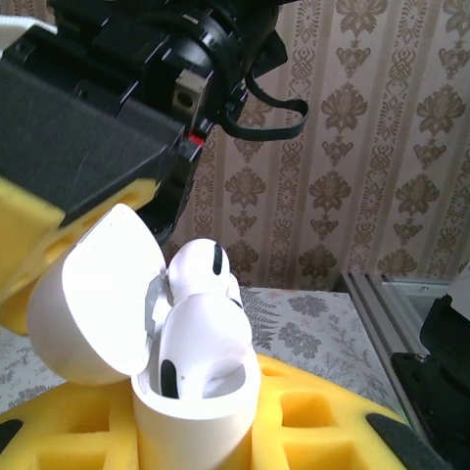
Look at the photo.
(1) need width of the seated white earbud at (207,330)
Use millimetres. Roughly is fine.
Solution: 15
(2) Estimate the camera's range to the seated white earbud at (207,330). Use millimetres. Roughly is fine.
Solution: 61
